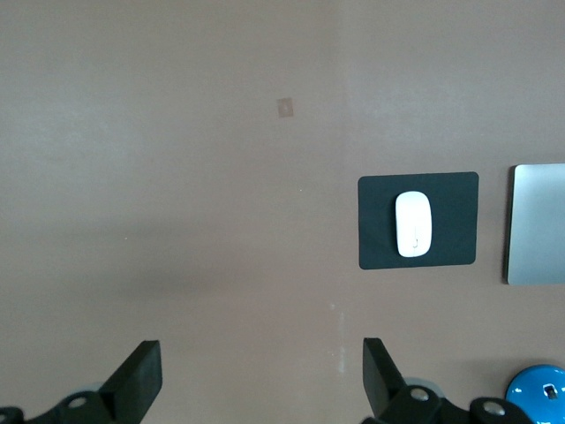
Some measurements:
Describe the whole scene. A plain, light greyish-brown surface fills most of the view, with a white computer mouse on a dark pad toward the right. A flat silver object with rounded corners is partly visible at the right edge, and a round blue object sits in the lower right corner. Black gripper parts reach in from the bottom.
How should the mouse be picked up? Grip it gently by its two long sides and lift it straight up.
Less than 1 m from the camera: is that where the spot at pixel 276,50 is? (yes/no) yes
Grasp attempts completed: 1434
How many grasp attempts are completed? 1434 grasp attempts have been completed.
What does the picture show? It shows a mostly bare surface with a white mouse on a dark pad, a silver flat object, a round blue object and black gripper parts.
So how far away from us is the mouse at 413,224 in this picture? 0.57 m
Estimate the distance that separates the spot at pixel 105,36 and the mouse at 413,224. 0.58 m
